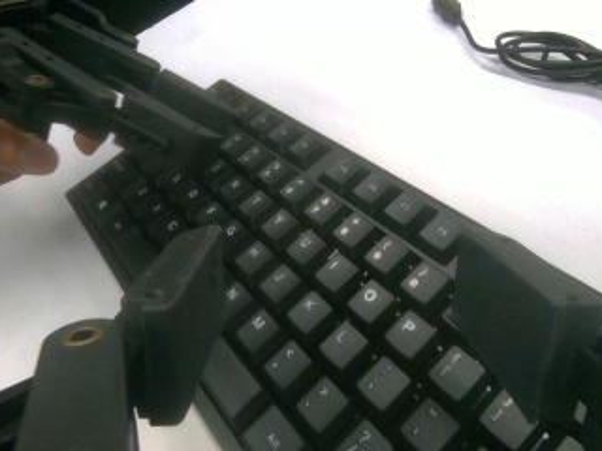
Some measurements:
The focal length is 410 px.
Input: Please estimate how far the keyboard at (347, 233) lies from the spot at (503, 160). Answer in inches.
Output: 4
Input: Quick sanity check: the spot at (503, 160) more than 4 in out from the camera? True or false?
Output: True
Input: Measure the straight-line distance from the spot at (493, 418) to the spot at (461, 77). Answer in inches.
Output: 8
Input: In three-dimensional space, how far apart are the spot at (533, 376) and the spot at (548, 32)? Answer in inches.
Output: 9
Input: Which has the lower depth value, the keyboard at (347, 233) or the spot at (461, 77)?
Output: keyboard at (347, 233)
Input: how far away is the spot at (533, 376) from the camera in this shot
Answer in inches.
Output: 3
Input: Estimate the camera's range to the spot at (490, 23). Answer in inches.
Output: 11
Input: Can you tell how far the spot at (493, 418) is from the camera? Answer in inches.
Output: 5
